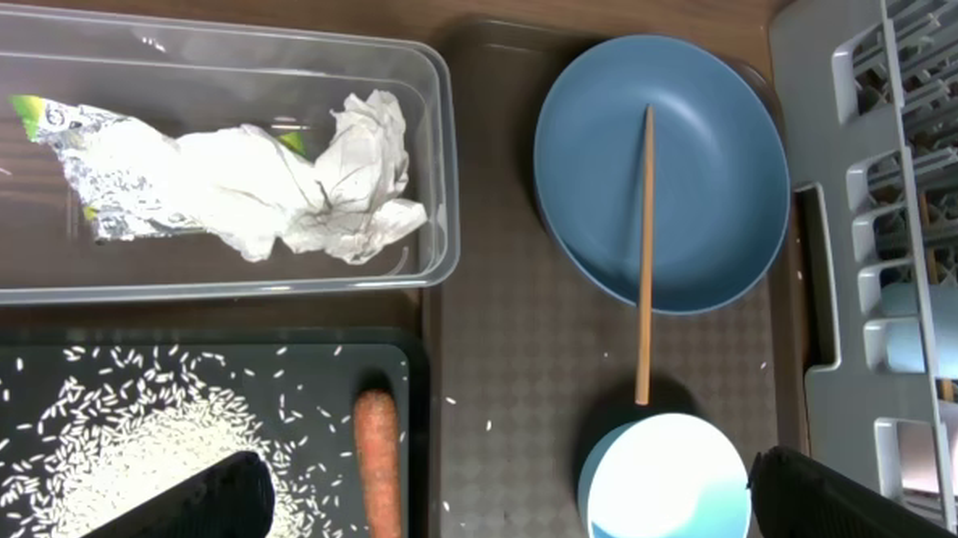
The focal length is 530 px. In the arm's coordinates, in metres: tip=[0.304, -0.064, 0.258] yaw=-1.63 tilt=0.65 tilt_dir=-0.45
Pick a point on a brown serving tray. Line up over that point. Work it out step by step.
Brown serving tray: pixel (530, 336)
Spot straight below the gripper: (394, 398)
Gap right in the image ≈ 0.096 m
Gap up in the image ≈ 0.042 m
Image right, in the arm's axes = (cos(yaw), sin(yaw)) = (cos(-1.63), sin(-1.63)) = (-0.059, -0.998)
Image up, in the arm's axes = (-sin(yaw), cos(yaw)) = (0.998, -0.059)
Move = gap right · image right + gap up · image up = 0.096 · (-0.059, -0.998) + 0.042 · (0.998, -0.059) = (0.036, -0.098) m
Goal = tip + move = (0.304, -0.064) + (0.036, -0.098) = (0.340, -0.162) m
Distance to move = √(0.036² + (-0.098)²) = 0.104 m
Lined up already (within 0.02 m)? 0.104 ≥ 0.02, so no
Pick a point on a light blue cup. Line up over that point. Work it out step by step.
Light blue cup: pixel (663, 477)
Spot straight below the gripper: (394, 398)
Gap right in the image ≈ 0.199 m
Gap up in the image ≈ -0.061 m
Image right, in the arm's axes = (cos(yaw), sin(yaw)) = (cos(-1.63), sin(-1.63)) = (-0.059, -0.998)
Image up, in the arm's axes = (-sin(yaw), cos(yaw)) = (0.998, -0.059)
Move = gap right · image right + gap up · image up = 0.199 · (-0.059, -0.998) + (-0.061) · (0.998, -0.059) = (-0.073, -0.195) m
Goal = tip + move = (0.304, -0.064) + (-0.073, -0.195) = (0.231, -0.259) m
Distance to move = √((-0.073)² + (-0.195)²) = 0.208 m
Lined up already (within 0.02 m)? 0.208 ≥ 0.02, so no
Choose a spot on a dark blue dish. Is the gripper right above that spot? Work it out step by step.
Dark blue dish: pixel (721, 163)
Spot straight below the gripper: (394, 398)
Gap right in the image ≈ 0.253 m
Gap up in the image ≈ 0.185 m
Image right, in the arm's axes = (cos(yaw), sin(yaw)) = (cos(-1.63), sin(-1.63)) = (-0.059, -0.998)
Image up, in the arm's axes = (-sin(yaw), cos(yaw)) = (0.998, -0.059)
Move = gap right · image right + gap up · image up = 0.253 · (-0.059, -0.998) + 0.185 · (0.998, -0.059) = (0.170, -0.263) m
Goal = tip + move = (0.304, -0.064) + (0.170, -0.263) = (0.474, -0.327) m
Distance to move = √(0.170² + (-0.263)²) = 0.313 m
Lined up (within 0.02 m)? 0.313 ≥ 0.02, so no
